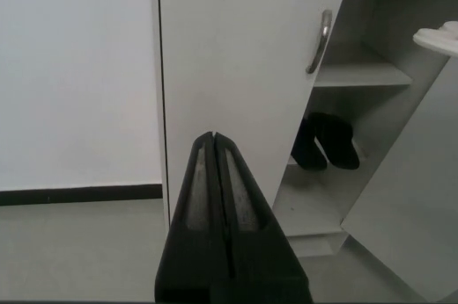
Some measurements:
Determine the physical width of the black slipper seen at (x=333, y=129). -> 0.095 meters
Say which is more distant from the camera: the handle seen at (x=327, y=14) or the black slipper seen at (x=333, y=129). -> the black slipper
